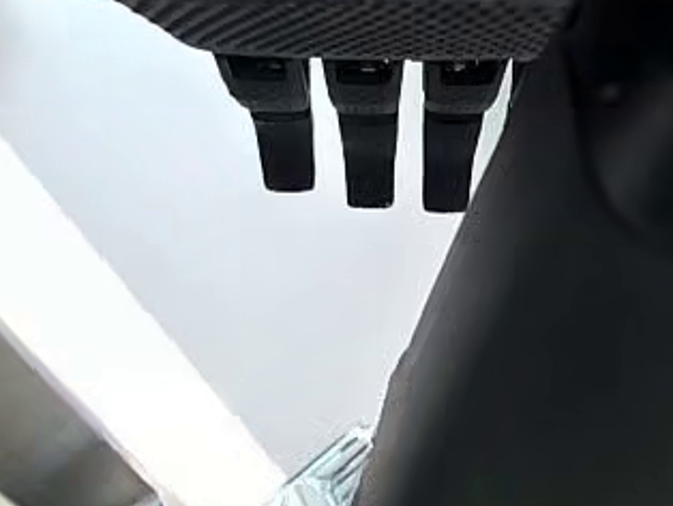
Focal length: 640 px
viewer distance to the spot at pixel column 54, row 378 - 38.9 cm.
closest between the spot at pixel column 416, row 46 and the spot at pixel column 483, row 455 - The spot at pixel column 483, row 455.
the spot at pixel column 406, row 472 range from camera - 6.5 cm.
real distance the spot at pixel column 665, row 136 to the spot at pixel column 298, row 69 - 8.6 cm.
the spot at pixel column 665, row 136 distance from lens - 4.4 cm.
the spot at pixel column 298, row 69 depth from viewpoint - 12.0 cm.
